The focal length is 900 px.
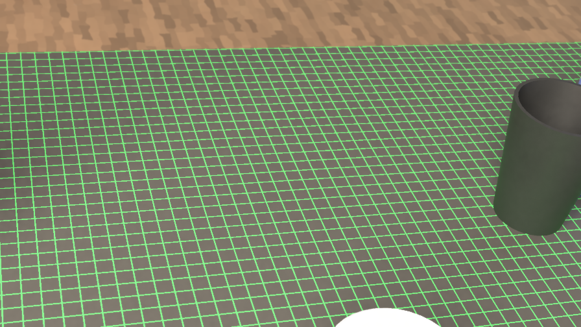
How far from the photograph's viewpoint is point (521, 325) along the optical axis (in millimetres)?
587

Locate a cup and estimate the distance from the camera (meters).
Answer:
[541, 157], 0.619 meters

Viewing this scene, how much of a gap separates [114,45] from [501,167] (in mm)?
2011

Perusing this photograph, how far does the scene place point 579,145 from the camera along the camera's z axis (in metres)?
0.604

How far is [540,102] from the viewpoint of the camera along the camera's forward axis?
26.21 inches

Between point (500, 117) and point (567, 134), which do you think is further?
point (500, 117)

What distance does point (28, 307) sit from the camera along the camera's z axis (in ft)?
1.774

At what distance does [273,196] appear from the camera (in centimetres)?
66.0

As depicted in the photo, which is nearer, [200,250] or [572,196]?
[200,250]

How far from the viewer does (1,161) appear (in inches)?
25.57

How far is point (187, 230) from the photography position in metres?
0.617

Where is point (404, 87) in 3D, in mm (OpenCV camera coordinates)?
(104, -68, 813)

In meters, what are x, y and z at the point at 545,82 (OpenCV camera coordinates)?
(0.186, -0.059, 0.658)

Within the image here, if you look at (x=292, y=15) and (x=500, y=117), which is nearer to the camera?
(x=500, y=117)

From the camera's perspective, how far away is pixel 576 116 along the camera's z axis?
0.665 m

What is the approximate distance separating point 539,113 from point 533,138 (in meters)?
0.062

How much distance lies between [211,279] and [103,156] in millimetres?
149

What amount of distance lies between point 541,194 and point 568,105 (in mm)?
75
